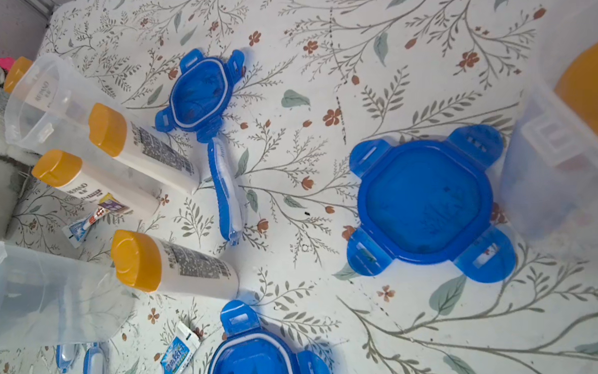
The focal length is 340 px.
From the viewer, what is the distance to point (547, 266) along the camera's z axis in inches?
9.02

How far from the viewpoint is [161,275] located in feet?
0.668

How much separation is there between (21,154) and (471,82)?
560mm

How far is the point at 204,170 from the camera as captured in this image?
35.1 centimetres

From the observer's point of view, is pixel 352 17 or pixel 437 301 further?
pixel 352 17

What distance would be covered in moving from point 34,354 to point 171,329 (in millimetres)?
214

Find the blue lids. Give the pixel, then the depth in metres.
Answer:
[425,198], 0.263 metres

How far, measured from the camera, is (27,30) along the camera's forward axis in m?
0.650

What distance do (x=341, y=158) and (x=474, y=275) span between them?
4.99 inches

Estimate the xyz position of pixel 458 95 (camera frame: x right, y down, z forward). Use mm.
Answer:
(118, -64, 283)

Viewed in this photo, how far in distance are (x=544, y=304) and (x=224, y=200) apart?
243mm

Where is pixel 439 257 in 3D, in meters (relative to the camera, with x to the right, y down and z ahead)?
(0.093, 0.045, 0.244)

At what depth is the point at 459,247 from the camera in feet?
0.797

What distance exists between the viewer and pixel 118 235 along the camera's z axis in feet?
0.666

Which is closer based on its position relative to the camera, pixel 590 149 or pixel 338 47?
pixel 590 149

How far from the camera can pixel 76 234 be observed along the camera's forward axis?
1.240 ft

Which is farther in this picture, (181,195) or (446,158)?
(181,195)

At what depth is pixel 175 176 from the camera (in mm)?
313
